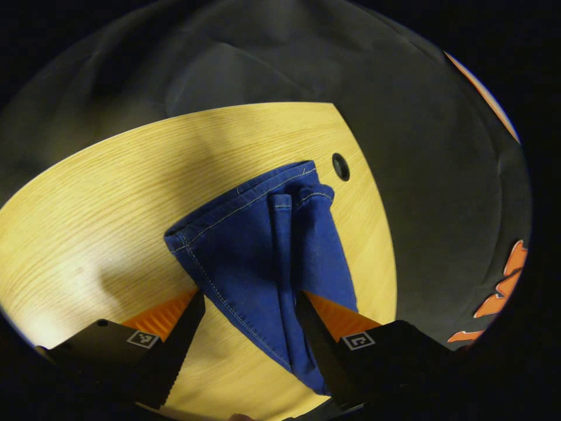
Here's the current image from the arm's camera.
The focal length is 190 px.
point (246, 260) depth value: 16.0 centimeters.
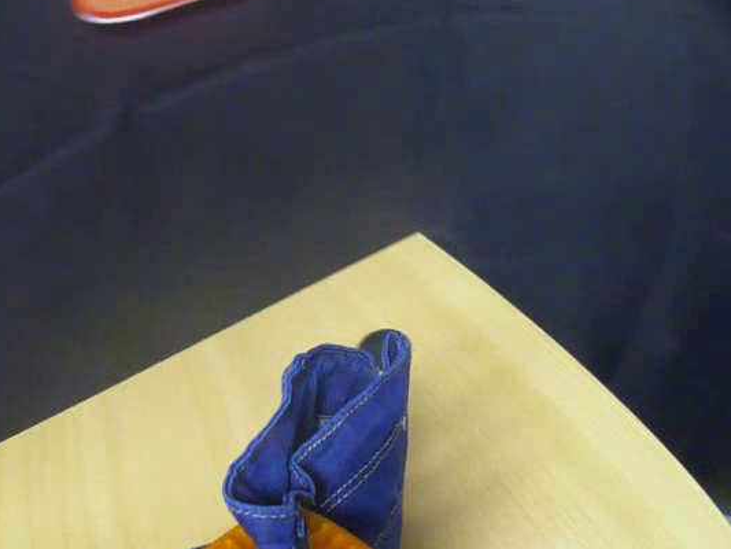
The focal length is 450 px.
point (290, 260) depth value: 41.4 centimeters.
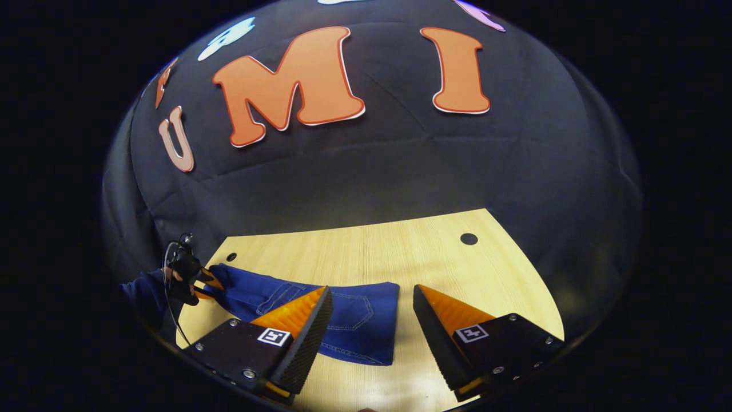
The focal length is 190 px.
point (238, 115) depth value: 32.3 centimeters.
